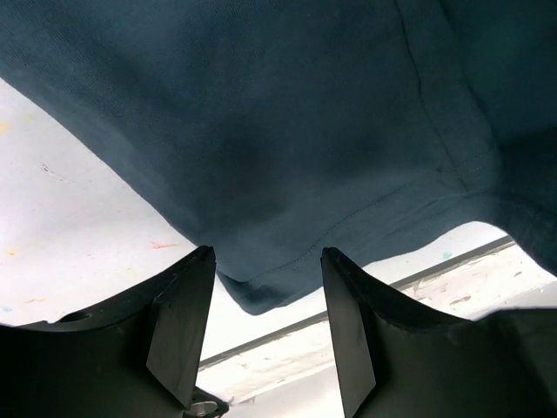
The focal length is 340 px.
Compute the depth of point (367, 121) in camera coordinates.
1: 3.2 cm
2: 31.4 cm
3: 6.8 cm
4: 14.6 cm
4
Using depth, how far is point (115, 333) from point (364, 394)?
1: 2.6 cm
2: 5.6 cm
2
Estimate depth: point (364, 394).
1: 7.9 cm
2: 17.3 cm
1
what is distance of point (231, 346) to the camera
1: 26.7 cm
2: 16.6 cm
3: 10.3 cm
1
depth from camera for point (115, 333)
1: 52.6 cm
2: 6.3 cm
3: 12.8 cm
4: 25.9 cm
2
Is point (276, 241) at less than 44 cm from the camera?
1: No
2: Yes
2
ok so point (125, 185) and point (369, 266), which one is further away from the camera in this shot
1: point (369, 266)
2: point (125, 185)
1
